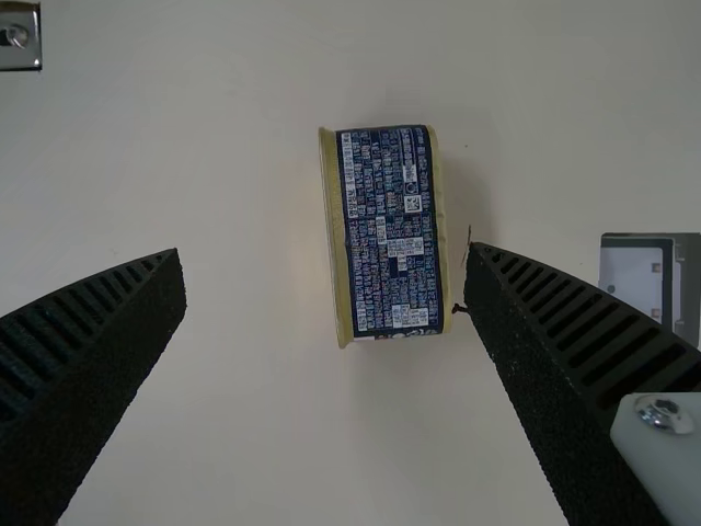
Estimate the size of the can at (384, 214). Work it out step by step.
Actual span ≈ 9.2 cm
Endpoints: (377, 128), (396, 335)
Span in pixels = √((396 − 377)² + (335 − 128)²) = 208 px
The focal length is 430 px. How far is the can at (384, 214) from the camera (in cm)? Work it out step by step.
Depth = focal length × actual span ÷ span in pixels = 430 × 9.2 ÷ 208 = 19.0 cm
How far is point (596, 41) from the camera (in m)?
0.227
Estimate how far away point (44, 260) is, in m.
0.258
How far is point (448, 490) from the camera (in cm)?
24.2
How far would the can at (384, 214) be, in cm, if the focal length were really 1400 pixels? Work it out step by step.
Depth = focal length × actual span ÷ span in pixels = 1400 × 9.2 ÷ 208 = 61.9 cm
